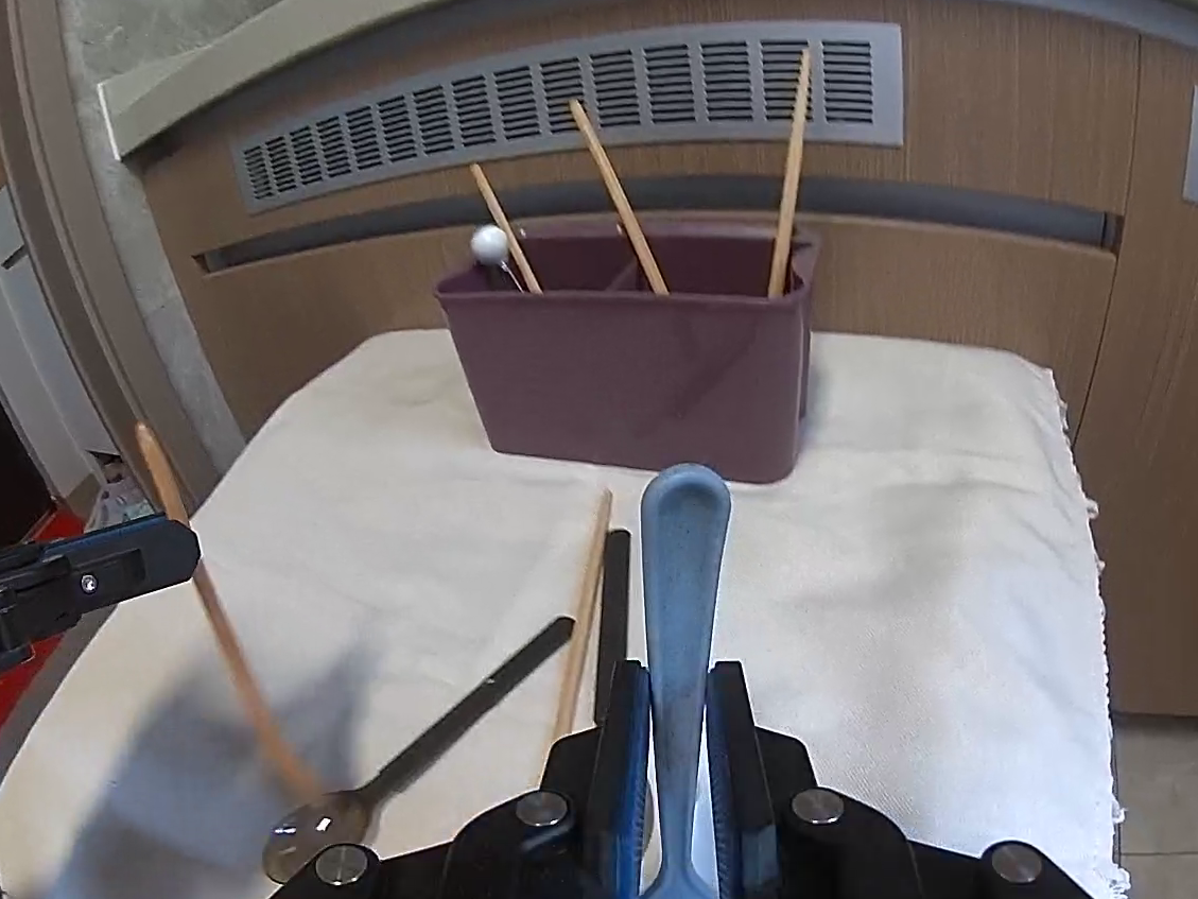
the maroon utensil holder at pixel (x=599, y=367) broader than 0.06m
Yep
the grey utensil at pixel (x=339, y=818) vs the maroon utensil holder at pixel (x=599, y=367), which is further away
Farther: the maroon utensil holder
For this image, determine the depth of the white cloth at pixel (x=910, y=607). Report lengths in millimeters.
I'd say 255mm.
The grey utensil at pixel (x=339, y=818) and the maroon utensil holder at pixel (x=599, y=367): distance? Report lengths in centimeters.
The distance is about 23.2cm.
